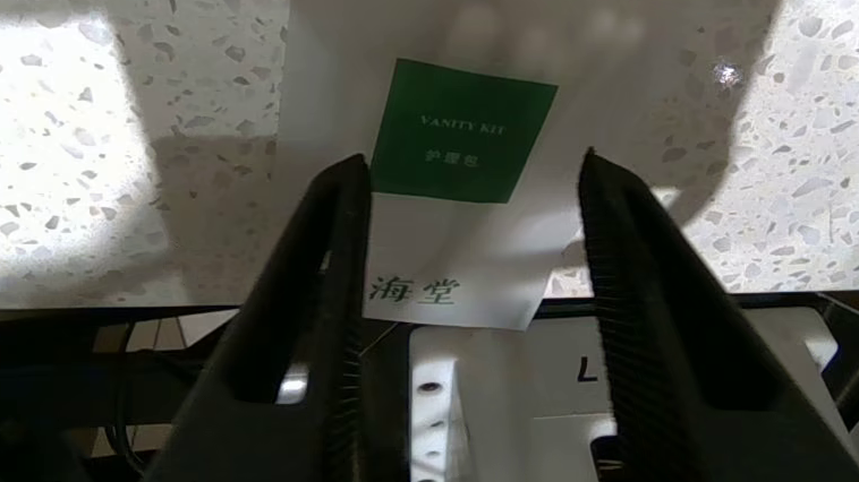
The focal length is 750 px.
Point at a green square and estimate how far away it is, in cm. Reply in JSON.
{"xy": [464, 117], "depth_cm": 14.2}
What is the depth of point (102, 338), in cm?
32.4
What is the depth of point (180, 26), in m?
0.124
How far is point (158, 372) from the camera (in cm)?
31.5
